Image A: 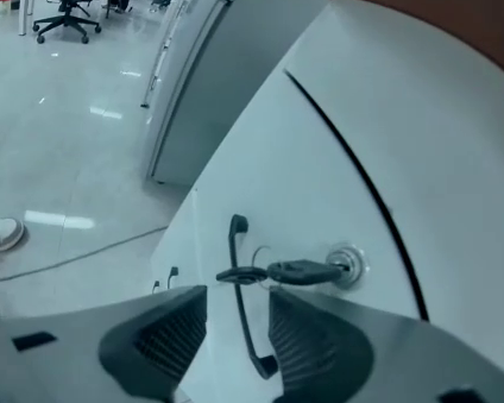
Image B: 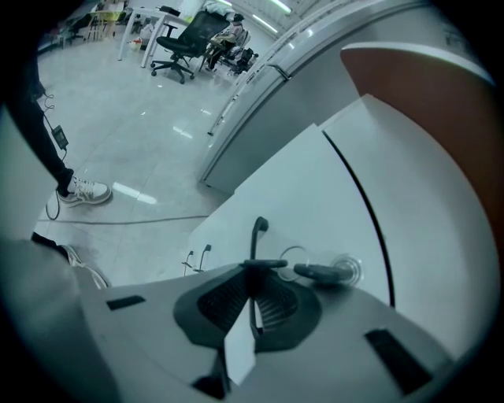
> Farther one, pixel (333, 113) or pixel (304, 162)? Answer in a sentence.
When pixel (333, 113) and pixel (304, 162) are compared by camera distance, the farther is pixel (333, 113).
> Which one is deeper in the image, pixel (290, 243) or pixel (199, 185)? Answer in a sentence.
As for pixel (199, 185) and pixel (290, 243), the farther away is pixel (199, 185).
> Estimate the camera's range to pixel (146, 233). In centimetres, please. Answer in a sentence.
The estimated depth of pixel (146, 233) from the camera is 42.5 cm.
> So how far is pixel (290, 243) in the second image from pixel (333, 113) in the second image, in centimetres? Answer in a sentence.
distance from pixel (290, 243) in the second image to pixel (333, 113) in the second image is roughly 49.7 cm
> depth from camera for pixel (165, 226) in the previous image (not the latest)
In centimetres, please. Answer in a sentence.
From the look of it, pixel (165, 226) in the previous image (not the latest) is 64.9 cm from the camera.
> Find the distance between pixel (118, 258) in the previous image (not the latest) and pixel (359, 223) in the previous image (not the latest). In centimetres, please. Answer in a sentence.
From pixel (118, 258) in the previous image (not the latest) to pixel (359, 223) in the previous image (not the latest) it is 66.3 cm.
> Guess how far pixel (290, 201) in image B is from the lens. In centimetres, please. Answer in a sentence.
The z-distance from the camera to pixel (290, 201) in image B is 12.3 cm.
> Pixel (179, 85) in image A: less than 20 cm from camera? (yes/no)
No.
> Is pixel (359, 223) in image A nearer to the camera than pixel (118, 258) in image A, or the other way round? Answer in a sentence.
Out of pixel (118, 258) in image A and pixel (359, 223) in image A, closest to the camera is pixel (359, 223) in image A.
